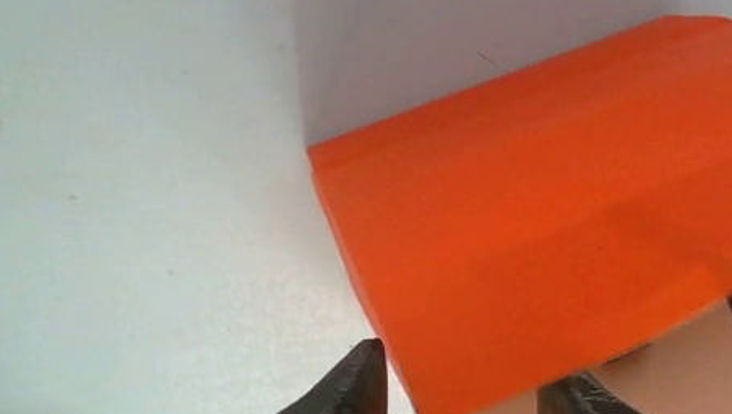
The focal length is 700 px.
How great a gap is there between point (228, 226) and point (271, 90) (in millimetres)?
71

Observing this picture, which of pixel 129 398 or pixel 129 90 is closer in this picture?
pixel 129 90

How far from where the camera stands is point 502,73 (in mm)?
368

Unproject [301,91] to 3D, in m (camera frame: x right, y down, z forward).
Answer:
(-0.030, -0.055, 0.356)

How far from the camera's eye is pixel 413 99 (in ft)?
1.20

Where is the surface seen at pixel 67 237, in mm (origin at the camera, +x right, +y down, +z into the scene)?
(-140, 16, 355)

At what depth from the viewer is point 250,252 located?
37.0 cm

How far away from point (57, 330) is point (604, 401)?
0.33 metres

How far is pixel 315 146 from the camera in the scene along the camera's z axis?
359mm

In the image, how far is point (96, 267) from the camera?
36.0 cm

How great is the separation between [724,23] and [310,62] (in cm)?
20.0

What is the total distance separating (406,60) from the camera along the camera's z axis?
36.0 cm

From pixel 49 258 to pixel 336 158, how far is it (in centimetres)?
15.1

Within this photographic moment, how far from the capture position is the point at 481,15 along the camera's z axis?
36.0 centimetres

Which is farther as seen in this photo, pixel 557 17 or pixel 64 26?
pixel 557 17

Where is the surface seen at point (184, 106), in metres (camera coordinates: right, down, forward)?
(-0.084, -0.046, 0.350)

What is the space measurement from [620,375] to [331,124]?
0.19 meters

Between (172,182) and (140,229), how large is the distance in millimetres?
28

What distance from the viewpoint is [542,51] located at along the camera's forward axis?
36.9 cm

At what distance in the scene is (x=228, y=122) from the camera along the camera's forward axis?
1.162ft
